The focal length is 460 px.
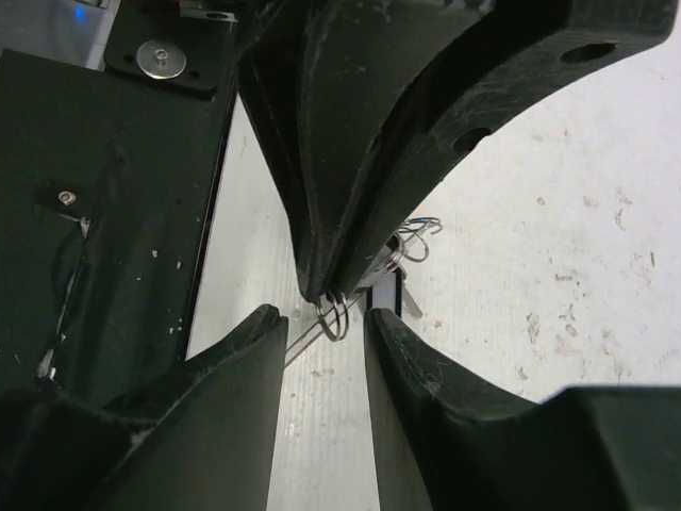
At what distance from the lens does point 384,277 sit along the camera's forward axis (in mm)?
300

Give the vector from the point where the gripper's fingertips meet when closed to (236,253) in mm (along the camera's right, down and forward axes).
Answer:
(-57, -19, 128)

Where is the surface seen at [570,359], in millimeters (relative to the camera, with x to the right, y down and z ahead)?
(162, 73, 326)

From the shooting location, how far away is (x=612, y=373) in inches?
13.12

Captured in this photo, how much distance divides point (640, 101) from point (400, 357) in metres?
0.46

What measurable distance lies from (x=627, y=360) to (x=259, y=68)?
1.129 ft

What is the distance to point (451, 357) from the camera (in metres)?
0.30

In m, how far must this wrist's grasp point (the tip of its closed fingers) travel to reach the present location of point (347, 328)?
0.14

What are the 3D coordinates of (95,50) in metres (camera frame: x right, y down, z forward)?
(-0.157, -0.131, 0.290)

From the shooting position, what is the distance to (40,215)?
0.818 feet

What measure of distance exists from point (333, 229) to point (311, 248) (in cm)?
1.6

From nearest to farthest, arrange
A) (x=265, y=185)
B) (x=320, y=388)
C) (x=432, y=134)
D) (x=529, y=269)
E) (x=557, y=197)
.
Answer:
(x=432, y=134) < (x=320, y=388) < (x=265, y=185) < (x=529, y=269) < (x=557, y=197)

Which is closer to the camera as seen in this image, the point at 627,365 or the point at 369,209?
the point at 369,209

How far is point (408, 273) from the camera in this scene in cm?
30.8

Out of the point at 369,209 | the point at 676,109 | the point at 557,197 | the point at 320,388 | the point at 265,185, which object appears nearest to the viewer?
the point at 369,209

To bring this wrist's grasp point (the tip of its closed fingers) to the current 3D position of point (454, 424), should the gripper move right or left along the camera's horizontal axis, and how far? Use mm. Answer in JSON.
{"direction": "right", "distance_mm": 17}

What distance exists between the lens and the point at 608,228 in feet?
1.23

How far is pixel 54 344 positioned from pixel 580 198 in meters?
0.38

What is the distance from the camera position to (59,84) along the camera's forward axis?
0.27 meters

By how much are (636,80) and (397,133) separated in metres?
0.46

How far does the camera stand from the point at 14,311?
0.23 meters

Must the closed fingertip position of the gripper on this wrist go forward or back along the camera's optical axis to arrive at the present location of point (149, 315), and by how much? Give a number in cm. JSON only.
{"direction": "forward", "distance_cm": 10.4}

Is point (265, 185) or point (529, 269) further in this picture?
point (529, 269)

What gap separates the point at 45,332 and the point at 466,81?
243 mm

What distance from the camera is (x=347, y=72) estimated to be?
0.244 ft

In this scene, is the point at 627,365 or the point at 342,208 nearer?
the point at 342,208

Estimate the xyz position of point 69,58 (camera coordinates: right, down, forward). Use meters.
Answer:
(-0.170, -0.124, 0.283)
